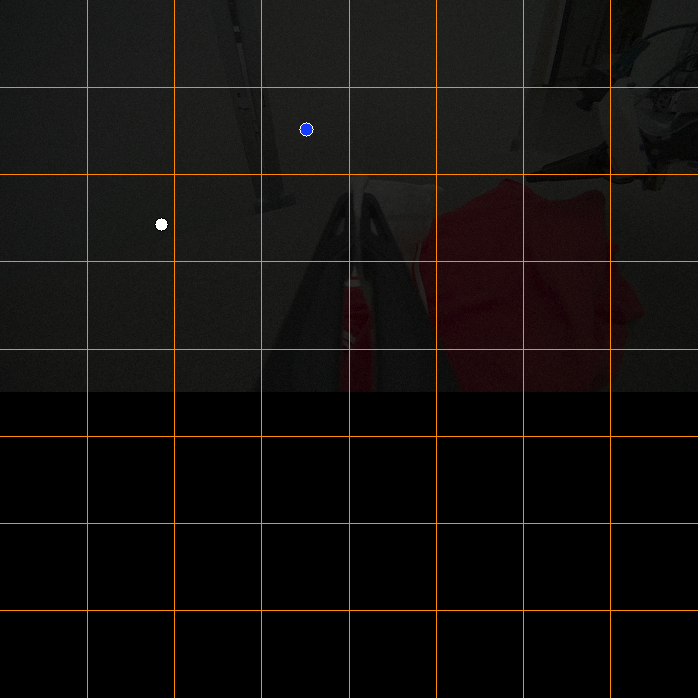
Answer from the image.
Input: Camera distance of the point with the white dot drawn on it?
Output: 61.3 cm
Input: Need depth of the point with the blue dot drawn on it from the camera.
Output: 67.6 cm
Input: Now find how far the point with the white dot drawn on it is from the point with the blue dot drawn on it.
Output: 41.1 cm
